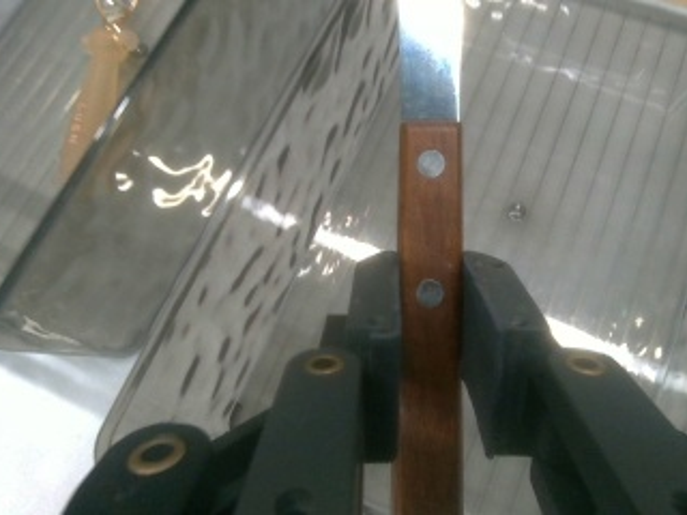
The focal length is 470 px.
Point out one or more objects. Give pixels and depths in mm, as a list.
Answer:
- knife (428, 247): 83 mm

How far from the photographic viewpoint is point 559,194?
191 mm

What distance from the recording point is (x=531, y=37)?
0.695 ft

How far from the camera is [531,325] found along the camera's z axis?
6.6 cm

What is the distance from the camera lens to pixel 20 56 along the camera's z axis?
0.244 meters

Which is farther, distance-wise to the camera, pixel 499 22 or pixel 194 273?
pixel 499 22

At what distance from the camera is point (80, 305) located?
155 mm

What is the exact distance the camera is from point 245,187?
0.128 m

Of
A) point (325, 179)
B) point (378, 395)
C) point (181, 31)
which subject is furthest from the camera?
point (325, 179)

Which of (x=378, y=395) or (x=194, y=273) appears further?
(x=194, y=273)

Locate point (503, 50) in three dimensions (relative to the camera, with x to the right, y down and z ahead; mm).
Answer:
(75, -97, 212)

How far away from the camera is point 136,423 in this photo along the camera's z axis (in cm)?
12.2

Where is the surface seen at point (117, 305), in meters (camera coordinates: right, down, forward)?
(-0.079, 0.017, 0.172)

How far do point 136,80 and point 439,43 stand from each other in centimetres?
9.5

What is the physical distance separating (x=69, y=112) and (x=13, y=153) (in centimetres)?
3.1

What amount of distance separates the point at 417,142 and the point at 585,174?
0.465ft

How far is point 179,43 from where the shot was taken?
0.482 feet

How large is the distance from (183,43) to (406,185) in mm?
103
